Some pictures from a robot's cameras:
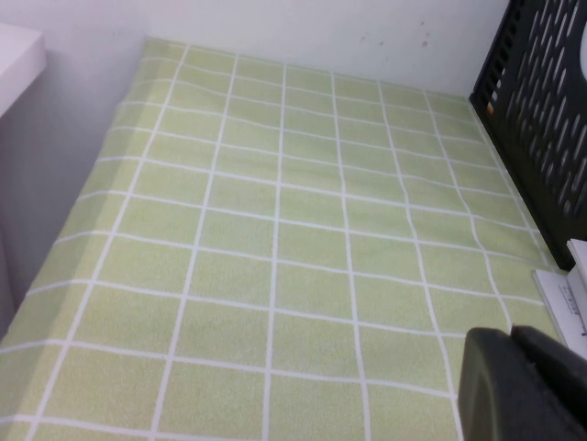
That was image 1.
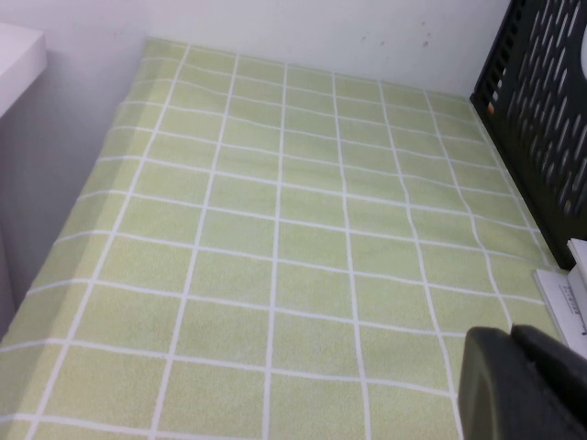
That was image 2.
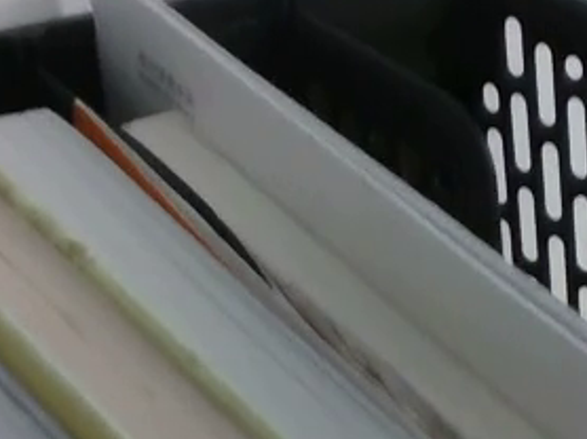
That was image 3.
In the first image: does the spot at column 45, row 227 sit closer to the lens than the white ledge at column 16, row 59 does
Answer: no
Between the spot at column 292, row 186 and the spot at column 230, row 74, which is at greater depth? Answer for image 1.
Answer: Looks like the spot at column 230, row 74.
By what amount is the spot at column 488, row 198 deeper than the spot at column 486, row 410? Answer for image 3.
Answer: 0.116 metres behind.
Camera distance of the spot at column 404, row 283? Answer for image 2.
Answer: Roughly 0.350 metres.
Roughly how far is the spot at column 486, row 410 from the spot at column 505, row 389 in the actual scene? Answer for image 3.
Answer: They're about 0.005 metres apart.
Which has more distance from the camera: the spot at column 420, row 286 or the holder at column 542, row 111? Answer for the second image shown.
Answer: The holder at column 542, row 111 sits farther back.
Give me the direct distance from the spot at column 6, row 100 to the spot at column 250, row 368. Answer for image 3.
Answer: About 0.158 metres.
